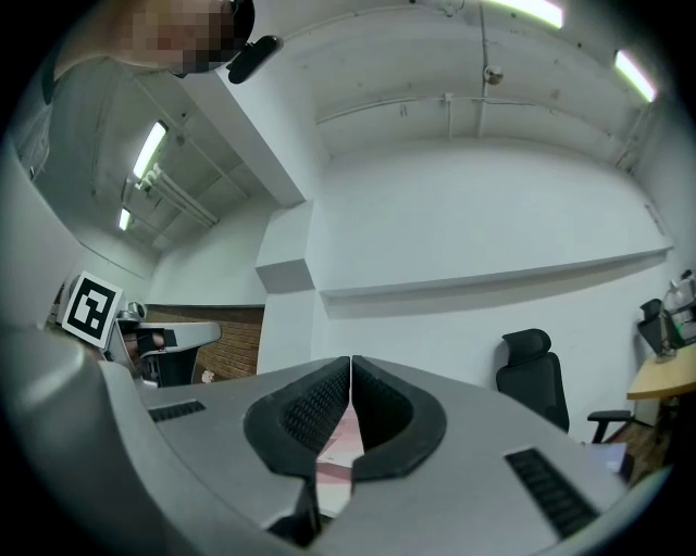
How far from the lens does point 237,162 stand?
1.68 metres

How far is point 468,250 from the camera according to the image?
83.0 cm

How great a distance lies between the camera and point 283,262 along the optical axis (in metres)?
0.96

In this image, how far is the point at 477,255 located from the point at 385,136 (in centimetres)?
160.4

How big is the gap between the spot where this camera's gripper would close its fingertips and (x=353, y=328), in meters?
0.95

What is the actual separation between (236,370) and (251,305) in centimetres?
63.3

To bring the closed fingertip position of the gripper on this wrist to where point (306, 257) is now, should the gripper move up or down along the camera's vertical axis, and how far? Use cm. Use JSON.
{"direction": "up", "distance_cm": 15.7}

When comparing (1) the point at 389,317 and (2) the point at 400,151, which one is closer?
(1) the point at 389,317

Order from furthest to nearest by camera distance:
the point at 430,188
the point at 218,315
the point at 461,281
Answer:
the point at 218,315 → the point at 430,188 → the point at 461,281

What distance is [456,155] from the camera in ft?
3.87

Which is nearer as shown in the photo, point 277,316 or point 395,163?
point 277,316

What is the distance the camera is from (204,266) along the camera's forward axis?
1754 mm

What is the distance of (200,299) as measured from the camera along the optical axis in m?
1.51

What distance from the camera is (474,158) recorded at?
110.7 centimetres

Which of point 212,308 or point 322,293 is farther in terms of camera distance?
point 212,308

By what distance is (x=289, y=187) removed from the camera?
41.25 inches

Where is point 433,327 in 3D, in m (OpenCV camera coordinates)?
(0.486, 0.301, 0.869)

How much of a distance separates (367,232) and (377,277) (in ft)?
1.14

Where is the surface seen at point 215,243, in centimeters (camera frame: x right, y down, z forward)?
(-185.4, -44.3, 189.2)

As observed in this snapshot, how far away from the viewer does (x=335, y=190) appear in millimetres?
1419

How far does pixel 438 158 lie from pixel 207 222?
3356 millimetres

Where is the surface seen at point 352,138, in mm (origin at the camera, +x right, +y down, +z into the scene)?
(38, -1526, 1510)

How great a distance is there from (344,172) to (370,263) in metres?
1.14

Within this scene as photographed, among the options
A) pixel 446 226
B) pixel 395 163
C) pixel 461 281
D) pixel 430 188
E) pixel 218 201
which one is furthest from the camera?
pixel 218 201

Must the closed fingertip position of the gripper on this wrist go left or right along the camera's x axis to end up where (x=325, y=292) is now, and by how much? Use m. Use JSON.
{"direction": "left", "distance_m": 0.145}

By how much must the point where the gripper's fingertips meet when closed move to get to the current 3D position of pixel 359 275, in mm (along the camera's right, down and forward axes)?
(67, -55, 874)

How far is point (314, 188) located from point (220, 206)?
2.15m
